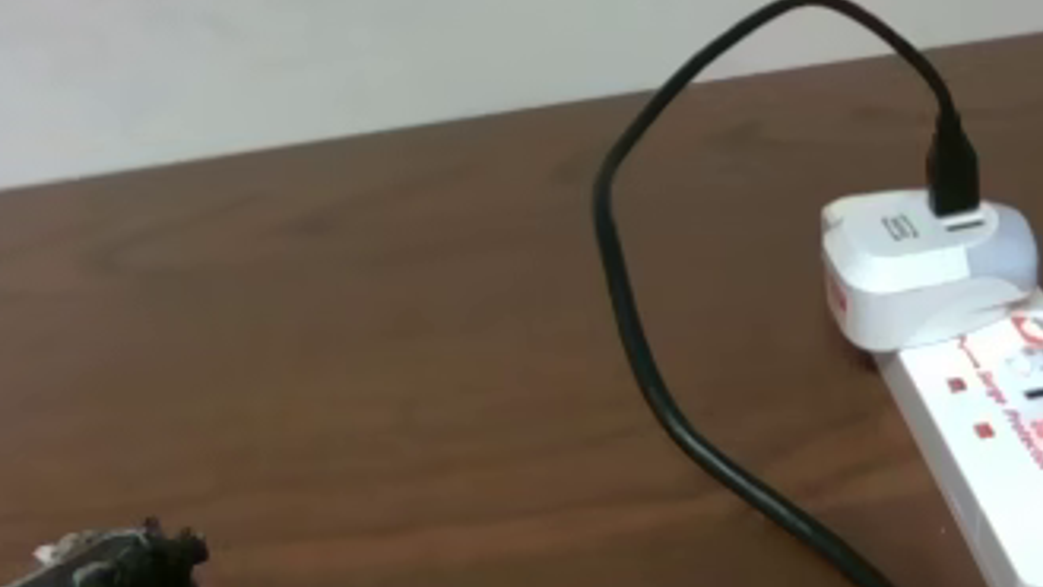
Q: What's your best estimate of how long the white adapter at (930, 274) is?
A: approx. 7.0 centimetres
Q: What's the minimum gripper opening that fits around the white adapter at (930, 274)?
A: approx. 4.9 centimetres
